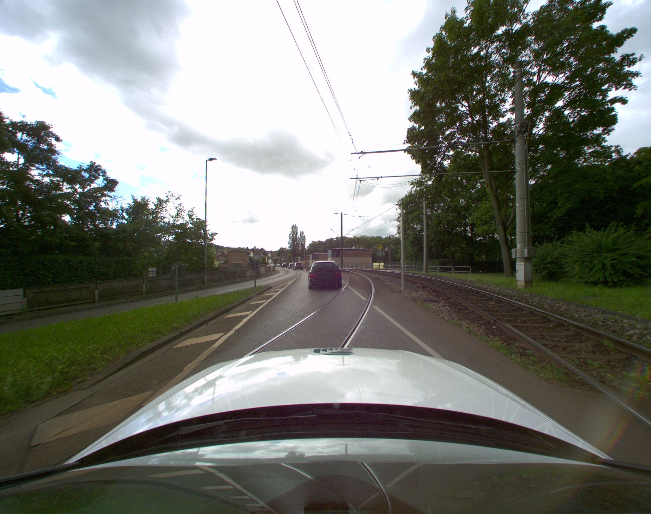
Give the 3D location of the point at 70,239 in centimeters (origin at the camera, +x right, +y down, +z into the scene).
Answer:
(-1224, -74, 1149)

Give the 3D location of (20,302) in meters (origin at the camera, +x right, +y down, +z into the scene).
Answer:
(-11.06, 1.64, 8.70)

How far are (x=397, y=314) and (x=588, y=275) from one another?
9.33 metres

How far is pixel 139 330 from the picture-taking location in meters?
4.88

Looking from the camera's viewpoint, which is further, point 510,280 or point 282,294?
point 510,280

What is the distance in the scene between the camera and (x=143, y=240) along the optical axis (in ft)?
48.2

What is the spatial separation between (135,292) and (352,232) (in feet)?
105

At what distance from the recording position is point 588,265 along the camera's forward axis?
9.82 metres

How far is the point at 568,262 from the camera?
12004 millimetres

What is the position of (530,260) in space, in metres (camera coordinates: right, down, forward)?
(9.37, 0.23, 11.40)

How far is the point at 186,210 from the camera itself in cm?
2039

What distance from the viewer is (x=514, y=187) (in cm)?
1566

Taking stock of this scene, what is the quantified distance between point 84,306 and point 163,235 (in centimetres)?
602

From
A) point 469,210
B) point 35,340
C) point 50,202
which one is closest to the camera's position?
point 35,340

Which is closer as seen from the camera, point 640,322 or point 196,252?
point 640,322

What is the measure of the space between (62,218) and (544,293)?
22363mm

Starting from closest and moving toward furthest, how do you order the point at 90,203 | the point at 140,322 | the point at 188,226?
the point at 140,322
the point at 90,203
the point at 188,226

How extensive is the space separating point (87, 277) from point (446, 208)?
104 feet

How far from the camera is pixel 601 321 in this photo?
5594 mm

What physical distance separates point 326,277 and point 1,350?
355 inches

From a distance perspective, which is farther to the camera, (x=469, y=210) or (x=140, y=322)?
(x=469, y=210)

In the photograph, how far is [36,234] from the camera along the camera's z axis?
36.6ft

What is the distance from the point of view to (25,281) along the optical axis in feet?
32.3
